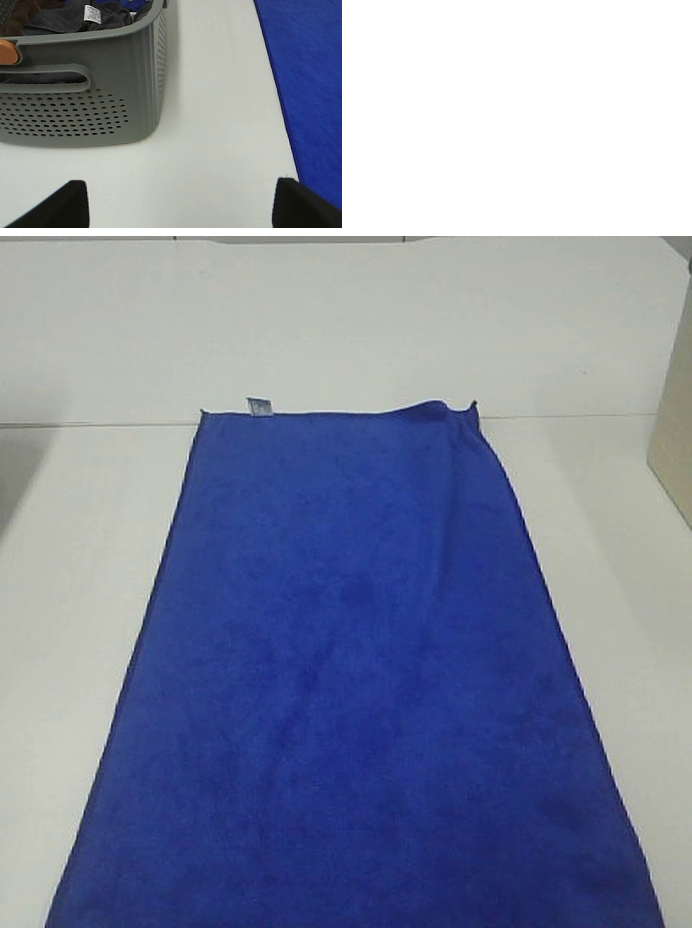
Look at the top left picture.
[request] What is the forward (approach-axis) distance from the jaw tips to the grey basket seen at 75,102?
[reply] 8.5in
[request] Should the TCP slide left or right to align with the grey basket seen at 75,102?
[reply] left
